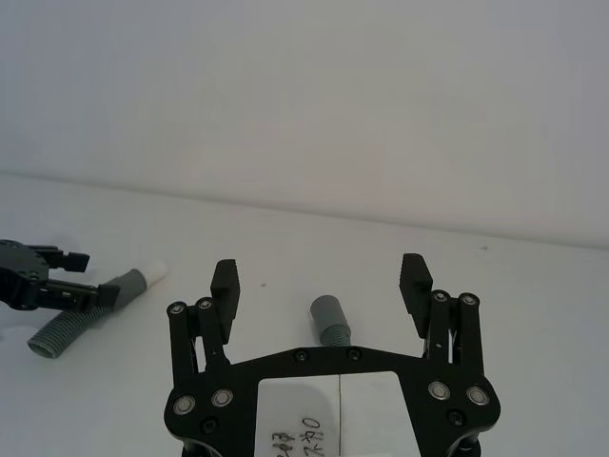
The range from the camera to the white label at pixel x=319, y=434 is 10 cm.
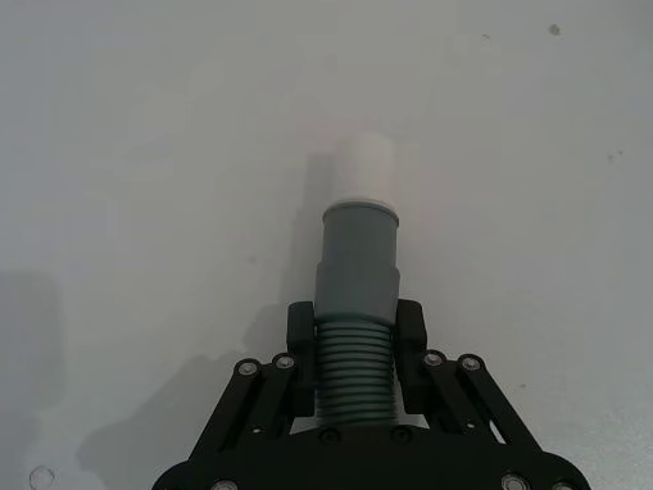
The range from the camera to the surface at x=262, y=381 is 15 cm.
